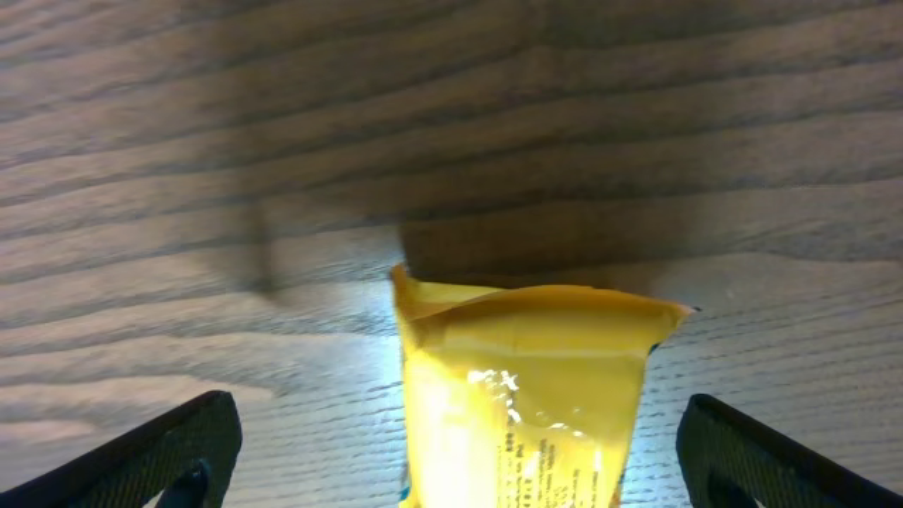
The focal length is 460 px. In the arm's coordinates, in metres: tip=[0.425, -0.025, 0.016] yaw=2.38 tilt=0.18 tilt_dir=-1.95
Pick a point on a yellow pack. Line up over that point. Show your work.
Yellow pack: pixel (525, 357)
Where the gripper would land: (451, 410)
Gap right in the image ≈ 0.015 m
Gap up in the image ≈ 0.013 m
Image right, in the arm's axes = (cos(yaw), sin(yaw)) = (cos(2.38), sin(2.38)) = (-0.724, 0.690)
Image up, in the arm's axes = (-sin(yaw), cos(yaw)) = (-0.690, -0.724)
Move = gap right * image right + gap up * image up = 0.015 * (-0.724, 0.690) + 0.013 * (-0.690, -0.724) = (-0.020, 0.001) m
Goal = tip + move = (0.425, -0.025) + (-0.020, 0.001) = (0.405, -0.024) m
Distance to move = sqrt((-0.020)^2 + 0.001^2) = 0.02002 m
Lined up already (within 0.02 m)? 0.02002 >= 0.02, so no
